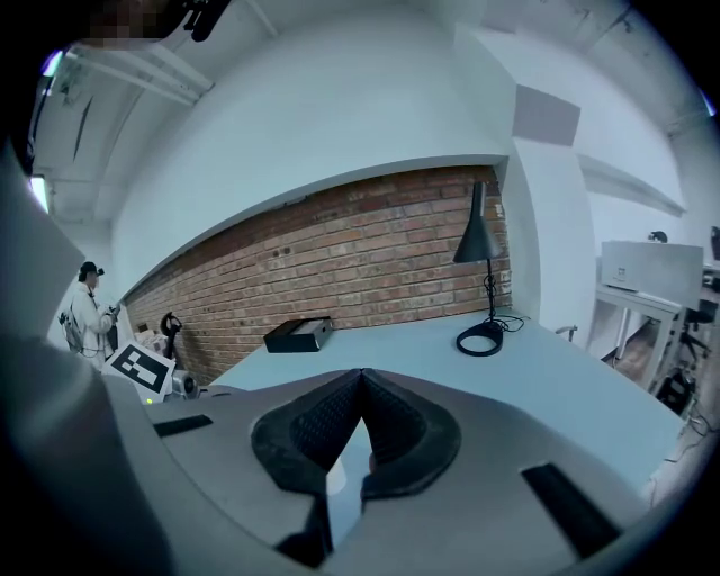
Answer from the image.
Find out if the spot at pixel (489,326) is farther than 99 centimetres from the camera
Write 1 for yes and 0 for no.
0
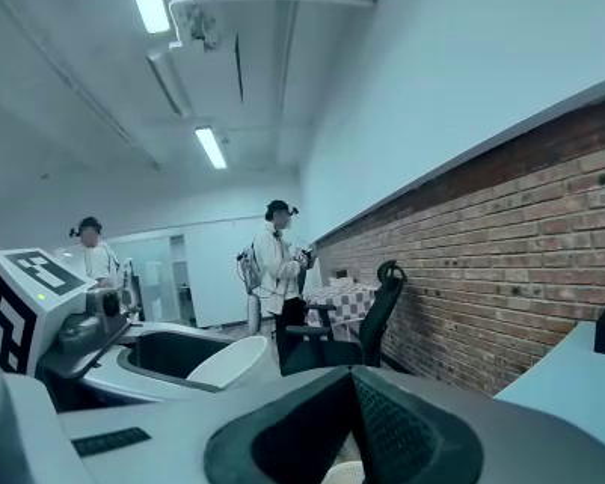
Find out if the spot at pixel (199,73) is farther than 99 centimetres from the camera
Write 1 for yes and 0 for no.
1
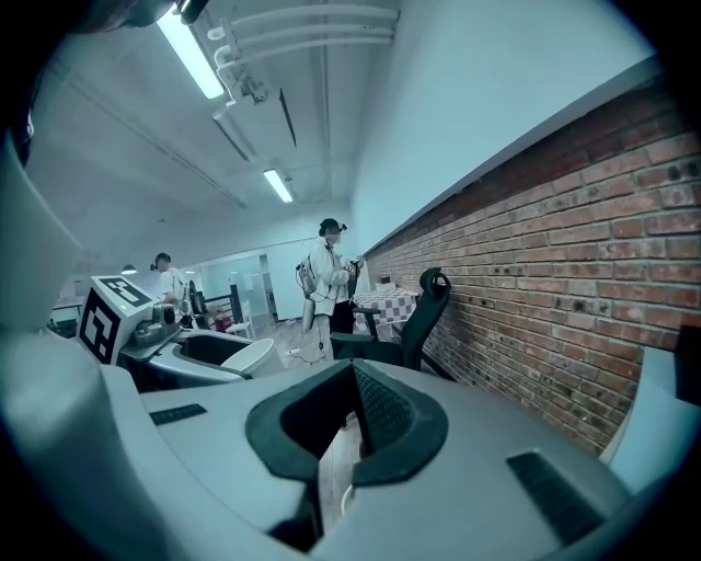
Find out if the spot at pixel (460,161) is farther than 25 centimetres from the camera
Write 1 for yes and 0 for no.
1
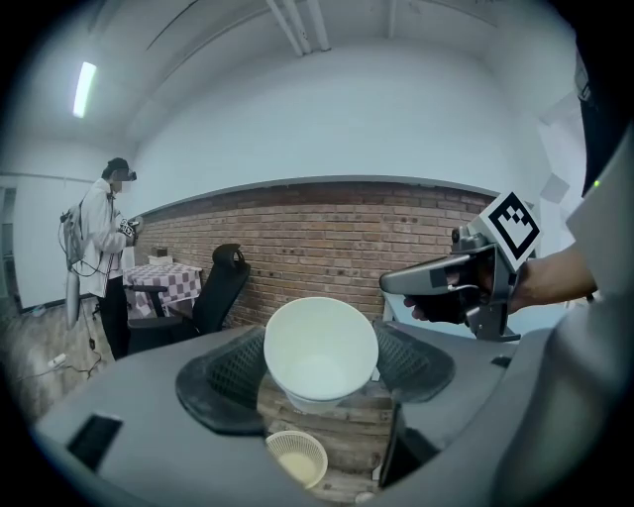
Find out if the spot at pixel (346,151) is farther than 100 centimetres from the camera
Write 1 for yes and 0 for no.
0
